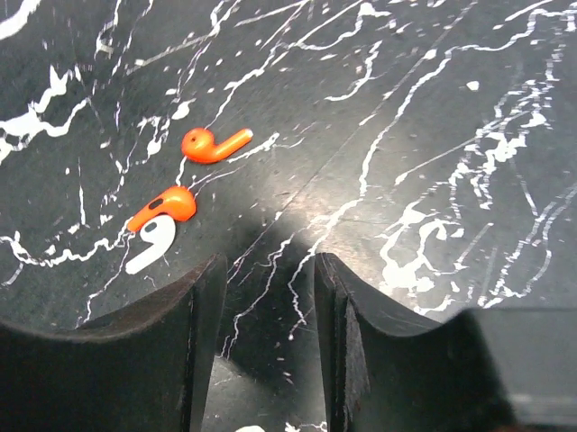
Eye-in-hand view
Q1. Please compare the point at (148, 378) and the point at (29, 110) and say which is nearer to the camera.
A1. point at (148, 378)

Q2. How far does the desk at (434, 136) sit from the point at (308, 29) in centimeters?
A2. 8

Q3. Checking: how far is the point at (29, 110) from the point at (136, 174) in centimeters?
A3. 6

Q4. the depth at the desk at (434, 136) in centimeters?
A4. 18

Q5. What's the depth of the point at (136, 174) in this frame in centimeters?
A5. 17

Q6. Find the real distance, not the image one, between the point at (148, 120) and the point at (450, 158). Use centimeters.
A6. 15

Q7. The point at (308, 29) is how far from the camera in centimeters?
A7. 18

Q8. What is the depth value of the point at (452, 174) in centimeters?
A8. 18

